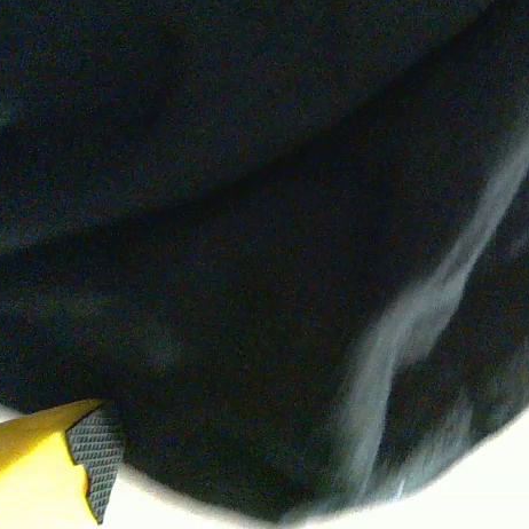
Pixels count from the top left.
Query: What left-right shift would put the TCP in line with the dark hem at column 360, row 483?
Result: 0.5 cm to the right
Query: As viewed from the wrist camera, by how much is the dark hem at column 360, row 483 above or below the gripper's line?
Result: 2.5 cm down
